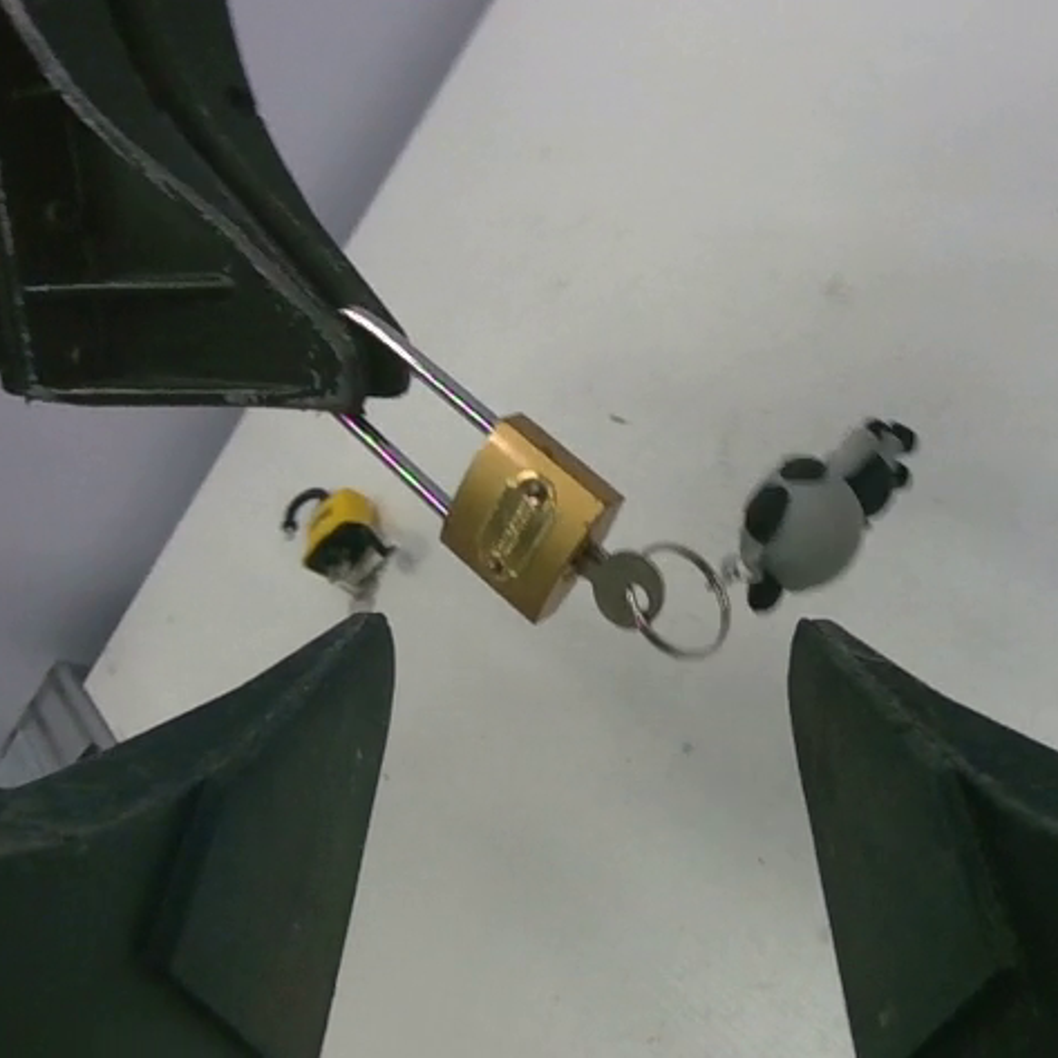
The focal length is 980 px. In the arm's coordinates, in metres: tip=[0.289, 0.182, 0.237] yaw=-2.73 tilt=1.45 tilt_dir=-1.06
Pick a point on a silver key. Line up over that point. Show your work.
Silver key: at (622, 582)
Going straight down, the gripper lands at: (1029, 880)
Error right in the picture ~ -0.004 m
Error up in the picture ~ 0.017 m
Picture right, in the arm's axes = (cos(yaw), sin(yaw)) = (cos(-2.73), sin(-2.73)) = (-0.916, -0.400)
Picture up, in the arm's axes = (-sin(yaw), cos(yaw)) = (0.400, -0.916)
Move = error right * picture right + error up * picture up = -0.004 * (-0.916, -0.400) + 0.017 * (0.400, -0.916) = (0.010, -0.014) m
Target = tip + move = (0.289, 0.182) + (0.010, -0.014) = (0.299, 0.168) m
Distance to move = sqrt(0.010**2 + (-0.014)**2) = 0.017 m
Lined up before moving (within 0.02 m)? 0.017 < 0.02, so yes
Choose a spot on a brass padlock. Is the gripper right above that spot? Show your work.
Brass padlock: at (531, 522)
Going straight down, the gripper lands at: (1029, 880)
Error right in the picture ~ -0.015 m
Error up in the picture ~ 0.027 m
Picture right, in the arm's axes = (cos(yaw), sin(yaw)) = (cos(-2.73), sin(-2.73)) = (-0.916, -0.400)
Picture up, in the arm's axes = (-sin(yaw), cos(yaw)) = (0.400, -0.916)
Move = error right * picture right + error up * picture up = -0.015 * (-0.916, -0.400) + 0.027 * (0.400, -0.916) = (0.025, -0.019) m
Target = tip + move = (0.289, 0.182) + (0.025, -0.019) = (0.314, 0.163) m
Distance to move = sqrt(0.025**2 + (-0.019)**2) = 0.031 m
Lined up (within 0.02 m)? 0.031 >= 0.02, so no
